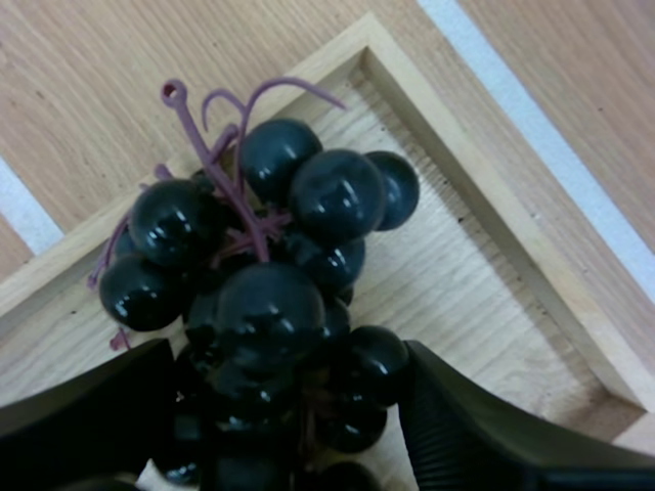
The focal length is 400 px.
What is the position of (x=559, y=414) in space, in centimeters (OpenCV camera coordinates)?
(8.0, 5.8, 13.8)

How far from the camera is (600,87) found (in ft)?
0.491

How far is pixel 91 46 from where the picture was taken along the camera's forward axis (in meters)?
0.139

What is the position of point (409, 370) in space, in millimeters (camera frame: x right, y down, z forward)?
(20, 31, 100)

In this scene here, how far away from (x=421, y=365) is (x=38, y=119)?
5.90 inches

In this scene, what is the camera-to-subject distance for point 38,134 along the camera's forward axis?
13.7cm

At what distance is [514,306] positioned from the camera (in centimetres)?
13.7

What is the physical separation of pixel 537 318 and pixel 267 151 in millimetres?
109

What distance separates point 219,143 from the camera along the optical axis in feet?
0.349

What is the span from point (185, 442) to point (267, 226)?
52 mm

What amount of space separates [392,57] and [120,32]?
0.097 m

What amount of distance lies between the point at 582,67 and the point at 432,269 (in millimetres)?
98

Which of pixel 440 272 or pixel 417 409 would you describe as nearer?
pixel 417 409

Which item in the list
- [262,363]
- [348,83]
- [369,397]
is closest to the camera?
[262,363]

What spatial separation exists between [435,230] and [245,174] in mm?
71

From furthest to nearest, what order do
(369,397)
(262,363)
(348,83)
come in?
1. (348,83)
2. (369,397)
3. (262,363)

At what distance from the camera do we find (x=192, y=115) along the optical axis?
0.461 feet

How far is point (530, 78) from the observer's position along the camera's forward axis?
0.148 m

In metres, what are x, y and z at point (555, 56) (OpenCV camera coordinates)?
(0.085, -0.072, 0.149)

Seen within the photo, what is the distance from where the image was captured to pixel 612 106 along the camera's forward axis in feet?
0.491

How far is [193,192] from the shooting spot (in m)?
0.090

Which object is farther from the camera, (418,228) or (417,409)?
(418,228)
